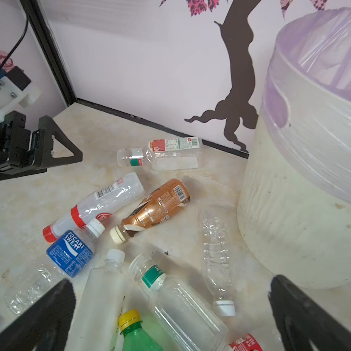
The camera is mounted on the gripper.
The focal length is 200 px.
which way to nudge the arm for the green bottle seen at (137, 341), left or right That's left.
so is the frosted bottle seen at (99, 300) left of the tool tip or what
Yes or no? Yes.
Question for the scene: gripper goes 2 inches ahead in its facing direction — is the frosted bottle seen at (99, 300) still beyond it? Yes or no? Yes.
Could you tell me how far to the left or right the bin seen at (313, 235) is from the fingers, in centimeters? Something like 16.2 centimeters to the right.
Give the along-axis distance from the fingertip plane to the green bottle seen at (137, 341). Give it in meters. The green bottle seen at (137, 341): 0.083 meters.
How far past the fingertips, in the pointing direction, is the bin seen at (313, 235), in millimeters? The bin seen at (313, 235) is 110 millimeters ahead.
